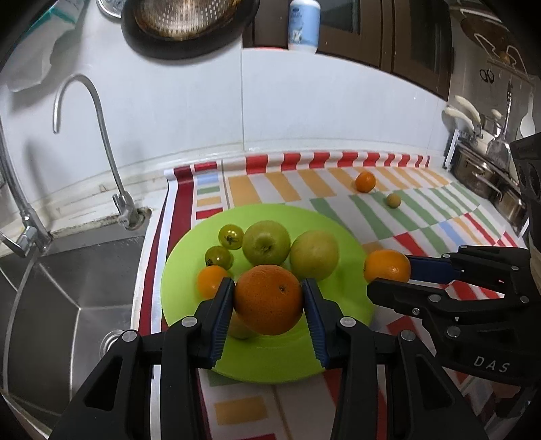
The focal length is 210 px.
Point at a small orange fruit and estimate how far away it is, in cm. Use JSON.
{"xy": [211, 279], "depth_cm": 17.7}
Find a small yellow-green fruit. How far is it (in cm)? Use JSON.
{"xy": [394, 200], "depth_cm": 31.4}
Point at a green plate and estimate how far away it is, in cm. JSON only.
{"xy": [266, 365], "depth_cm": 13.6}
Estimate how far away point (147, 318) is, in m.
0.173
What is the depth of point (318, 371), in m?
0.128
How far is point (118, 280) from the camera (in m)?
0.224
